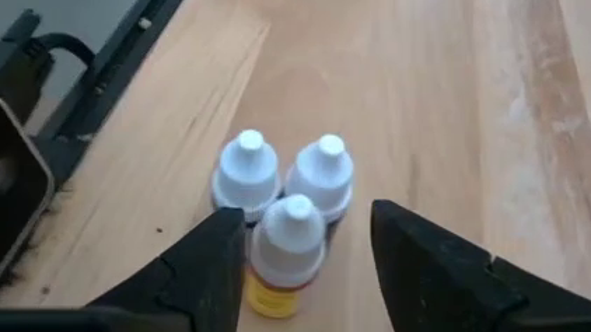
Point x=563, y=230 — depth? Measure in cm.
16 cm

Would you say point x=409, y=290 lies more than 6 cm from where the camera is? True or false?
true

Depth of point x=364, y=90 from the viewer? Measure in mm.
188 mm

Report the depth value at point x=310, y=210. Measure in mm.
102 mm

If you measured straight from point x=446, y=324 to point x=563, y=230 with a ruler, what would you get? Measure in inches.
4 in

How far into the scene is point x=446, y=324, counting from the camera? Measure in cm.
7 cm

